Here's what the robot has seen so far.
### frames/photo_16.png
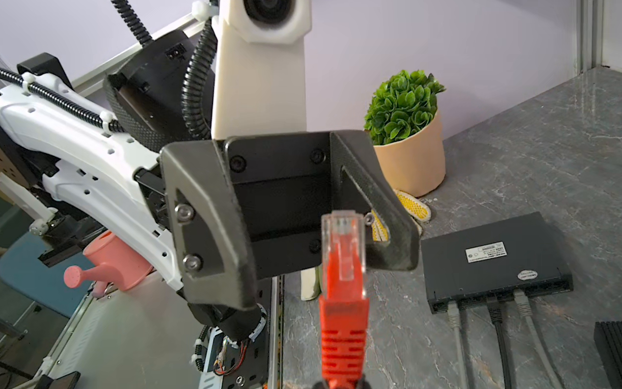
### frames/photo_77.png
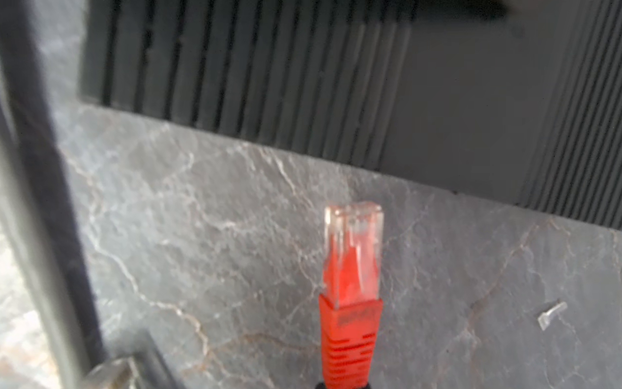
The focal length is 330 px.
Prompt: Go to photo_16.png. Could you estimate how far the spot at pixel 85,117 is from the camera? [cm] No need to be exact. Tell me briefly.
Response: 35 cm or so.

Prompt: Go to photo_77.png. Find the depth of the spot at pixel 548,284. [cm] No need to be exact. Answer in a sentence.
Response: It's roughly 12 cm from the lens.

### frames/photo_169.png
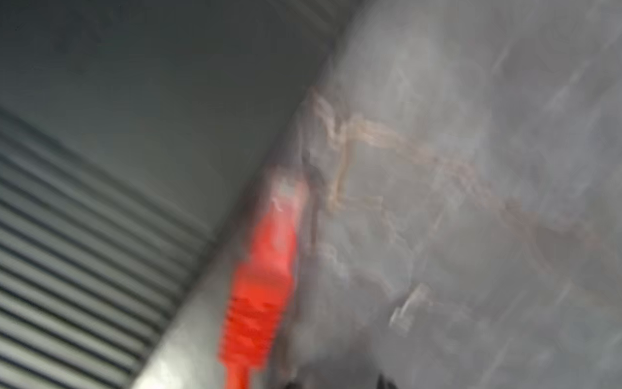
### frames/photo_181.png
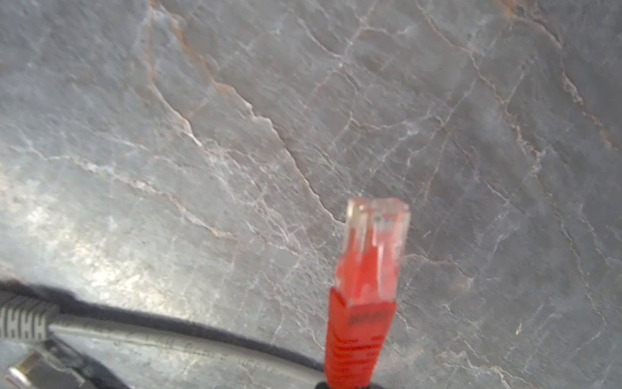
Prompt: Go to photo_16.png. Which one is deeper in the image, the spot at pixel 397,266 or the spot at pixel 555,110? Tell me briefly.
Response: The spot at pixel 555,110.

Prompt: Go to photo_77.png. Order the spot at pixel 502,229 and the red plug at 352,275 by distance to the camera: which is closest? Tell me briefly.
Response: Should be the red plug at 352,275.

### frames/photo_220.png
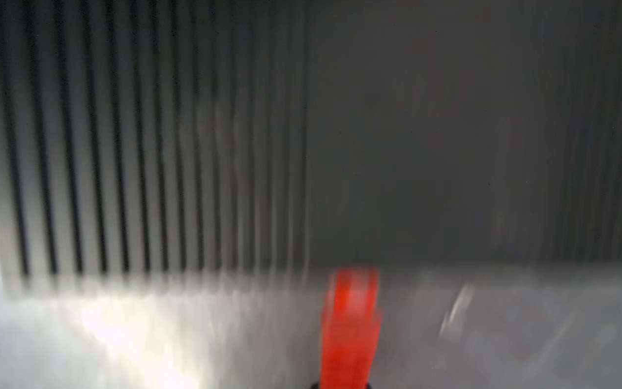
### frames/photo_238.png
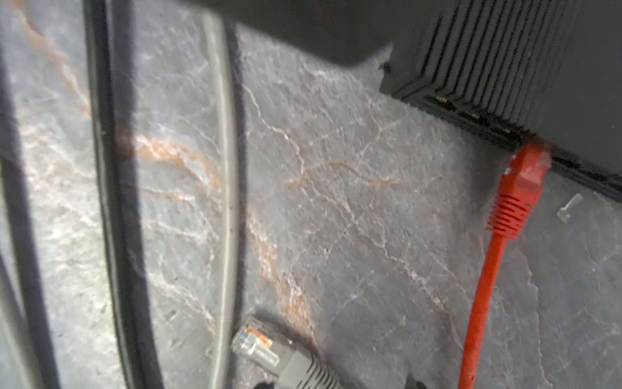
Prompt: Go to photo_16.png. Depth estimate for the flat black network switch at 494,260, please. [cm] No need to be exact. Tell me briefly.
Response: Looks like 39 cm.

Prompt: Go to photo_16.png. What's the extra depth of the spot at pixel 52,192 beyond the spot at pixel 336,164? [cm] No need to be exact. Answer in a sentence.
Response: It's 22 cm farther away.

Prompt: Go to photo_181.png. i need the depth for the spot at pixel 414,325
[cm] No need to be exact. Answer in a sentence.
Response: I'd say 14 cm.

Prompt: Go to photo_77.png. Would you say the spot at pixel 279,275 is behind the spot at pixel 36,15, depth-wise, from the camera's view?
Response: Yes.

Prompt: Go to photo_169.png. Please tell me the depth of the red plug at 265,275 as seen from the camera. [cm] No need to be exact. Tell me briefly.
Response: About 9 cm from the camera.

